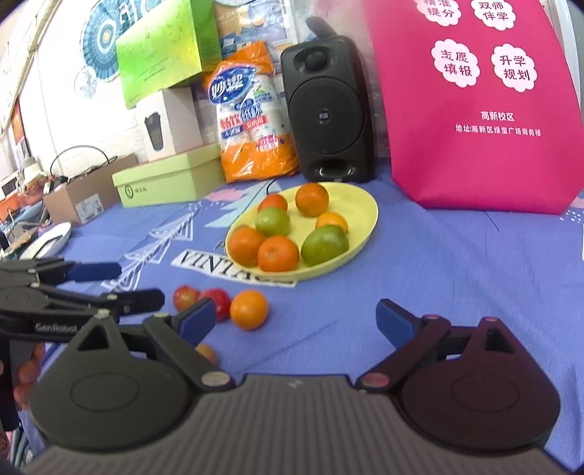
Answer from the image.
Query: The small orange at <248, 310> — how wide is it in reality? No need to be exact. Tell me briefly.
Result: roughly 31 millimeters
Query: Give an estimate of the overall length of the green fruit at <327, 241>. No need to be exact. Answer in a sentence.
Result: It's 46 millimeters long.
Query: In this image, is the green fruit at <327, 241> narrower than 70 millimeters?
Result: Yep
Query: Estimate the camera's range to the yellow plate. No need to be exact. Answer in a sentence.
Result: Its depth is about 349 millimeters.
